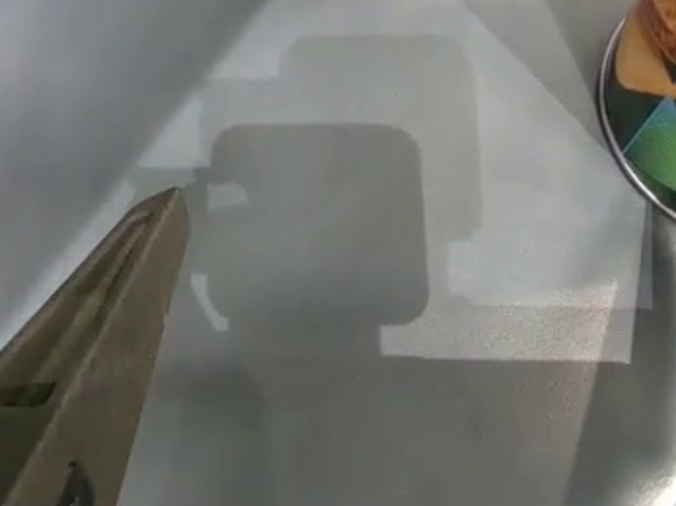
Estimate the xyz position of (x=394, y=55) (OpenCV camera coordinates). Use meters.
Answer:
(0.013, -0.047, 0.150)

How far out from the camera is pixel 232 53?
0.158m

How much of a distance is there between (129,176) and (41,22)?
0.173 ft

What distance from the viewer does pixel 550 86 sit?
141 millimetres

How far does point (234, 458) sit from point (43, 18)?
12.3 cm

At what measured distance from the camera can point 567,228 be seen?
132 millimetres

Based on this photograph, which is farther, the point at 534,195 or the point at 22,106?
the point at 22,106

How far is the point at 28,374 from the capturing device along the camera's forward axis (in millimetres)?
86

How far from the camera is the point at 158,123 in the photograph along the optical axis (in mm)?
156

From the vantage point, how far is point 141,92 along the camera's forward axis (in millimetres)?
159

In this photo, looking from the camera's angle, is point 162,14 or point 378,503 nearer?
point 378,503

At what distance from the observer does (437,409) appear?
0.127 metres

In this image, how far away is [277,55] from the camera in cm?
15.6

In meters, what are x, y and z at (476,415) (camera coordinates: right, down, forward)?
(0.028, 0.032, 0.125)

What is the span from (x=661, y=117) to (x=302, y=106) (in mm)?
78

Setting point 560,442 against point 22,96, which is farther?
point 22,96

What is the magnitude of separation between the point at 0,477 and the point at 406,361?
0.078m

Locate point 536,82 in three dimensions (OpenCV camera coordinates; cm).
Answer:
(4.5, -3.9, 14.2)

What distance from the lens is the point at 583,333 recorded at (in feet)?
0.412

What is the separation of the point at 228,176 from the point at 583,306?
0.083 m

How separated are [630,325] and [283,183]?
3.17 inches
